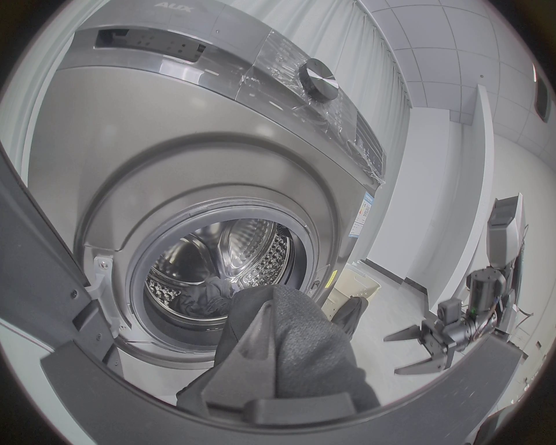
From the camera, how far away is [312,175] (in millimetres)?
211

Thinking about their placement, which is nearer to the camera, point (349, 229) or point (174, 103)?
point (174, 103)

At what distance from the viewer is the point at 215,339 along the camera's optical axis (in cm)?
26.2

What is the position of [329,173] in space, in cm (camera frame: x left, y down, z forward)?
(-8.1, -7.5, 22.0)

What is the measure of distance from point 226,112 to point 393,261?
2.520m

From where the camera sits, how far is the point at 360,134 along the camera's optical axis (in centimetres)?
22.7

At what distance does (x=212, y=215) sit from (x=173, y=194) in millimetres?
47

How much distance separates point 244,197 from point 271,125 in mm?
86

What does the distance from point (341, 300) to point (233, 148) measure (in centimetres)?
65.3

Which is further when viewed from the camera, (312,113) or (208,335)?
(208,335)

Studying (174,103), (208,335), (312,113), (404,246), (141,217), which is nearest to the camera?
(174,103)

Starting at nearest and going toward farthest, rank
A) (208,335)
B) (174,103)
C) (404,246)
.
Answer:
(174,103) → (208,335) → (404,246)

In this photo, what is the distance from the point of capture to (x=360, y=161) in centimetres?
24.8

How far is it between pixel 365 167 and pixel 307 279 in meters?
0.264

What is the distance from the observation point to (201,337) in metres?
0.250

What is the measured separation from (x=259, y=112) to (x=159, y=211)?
0.466 ft

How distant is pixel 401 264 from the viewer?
1.716 m

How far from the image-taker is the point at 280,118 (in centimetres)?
14.5

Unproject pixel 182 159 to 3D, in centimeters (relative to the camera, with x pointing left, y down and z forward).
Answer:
(9.1, -6.0, 12.3)

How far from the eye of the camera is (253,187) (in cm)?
17.6

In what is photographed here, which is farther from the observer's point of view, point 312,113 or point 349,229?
point 349,229

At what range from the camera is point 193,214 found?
143mm

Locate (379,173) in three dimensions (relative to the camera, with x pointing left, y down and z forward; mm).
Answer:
(-243, -117, 304)
